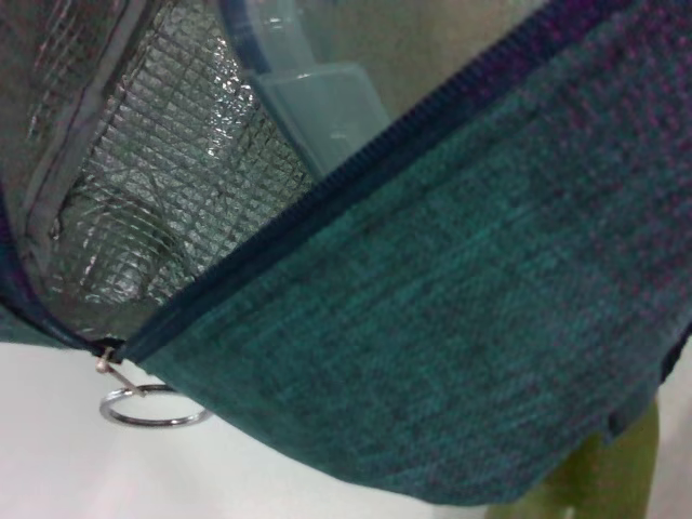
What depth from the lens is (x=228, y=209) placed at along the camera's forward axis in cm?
27.7

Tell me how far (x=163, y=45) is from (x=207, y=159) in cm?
4.6

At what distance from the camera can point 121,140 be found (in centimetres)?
26.4

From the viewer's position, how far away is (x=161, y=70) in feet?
0.85

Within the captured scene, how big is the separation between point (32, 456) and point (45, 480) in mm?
12

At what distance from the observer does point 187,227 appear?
0.905 ft

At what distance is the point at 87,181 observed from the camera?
0.27 m

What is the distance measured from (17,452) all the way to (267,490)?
115 millimetres

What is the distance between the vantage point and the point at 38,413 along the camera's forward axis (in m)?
0.30

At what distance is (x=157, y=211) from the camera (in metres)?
0.27

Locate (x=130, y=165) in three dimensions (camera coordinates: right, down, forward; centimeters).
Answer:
(-9.0, -3.9, 26.7)

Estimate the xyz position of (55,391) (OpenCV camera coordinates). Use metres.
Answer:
(-0.134, 0.059, 0.297)

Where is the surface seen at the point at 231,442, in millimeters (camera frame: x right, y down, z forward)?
(-53, 79, 286)

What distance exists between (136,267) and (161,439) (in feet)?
0.25

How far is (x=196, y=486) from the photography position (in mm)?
288

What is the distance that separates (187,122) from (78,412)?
0.14 metres

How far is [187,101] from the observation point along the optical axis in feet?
0.86

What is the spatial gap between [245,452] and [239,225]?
3.88 inches
